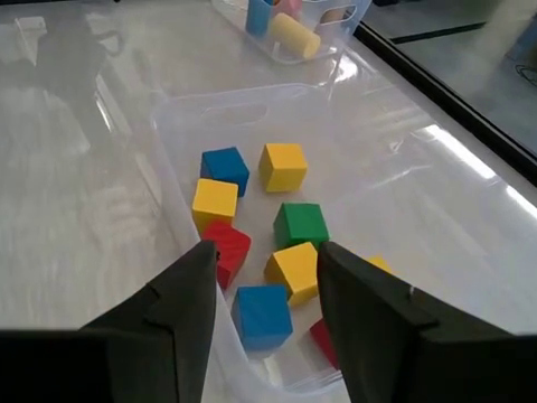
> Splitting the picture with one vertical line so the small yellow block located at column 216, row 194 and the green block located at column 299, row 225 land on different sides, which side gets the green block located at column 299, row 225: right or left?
Right
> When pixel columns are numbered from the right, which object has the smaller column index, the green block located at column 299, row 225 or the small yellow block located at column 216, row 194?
The green block
